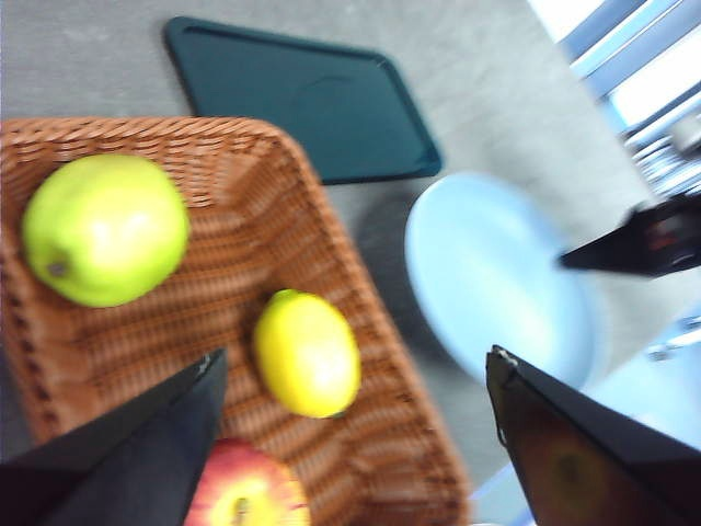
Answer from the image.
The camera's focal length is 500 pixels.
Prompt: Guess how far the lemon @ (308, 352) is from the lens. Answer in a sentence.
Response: The estimated depth of the lemon @ (308, 352) from the camera is 28.4 centimeters.

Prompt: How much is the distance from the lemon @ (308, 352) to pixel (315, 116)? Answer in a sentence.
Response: The distance from the lemon @ (308, 352) to pixel (315, 116) is 26.6 centimeters.

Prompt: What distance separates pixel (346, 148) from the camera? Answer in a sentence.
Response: The estimated depth of pixel (346, 148) from the camera is 47.4 centimeters.

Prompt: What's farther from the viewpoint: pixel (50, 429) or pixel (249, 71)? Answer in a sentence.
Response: Measured from the camera, the farther of pixel (50, 429) and pixel (249, 71) is pixel (249, 71).

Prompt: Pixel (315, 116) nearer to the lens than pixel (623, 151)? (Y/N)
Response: Y

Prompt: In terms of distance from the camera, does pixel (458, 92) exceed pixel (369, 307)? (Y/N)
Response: Y

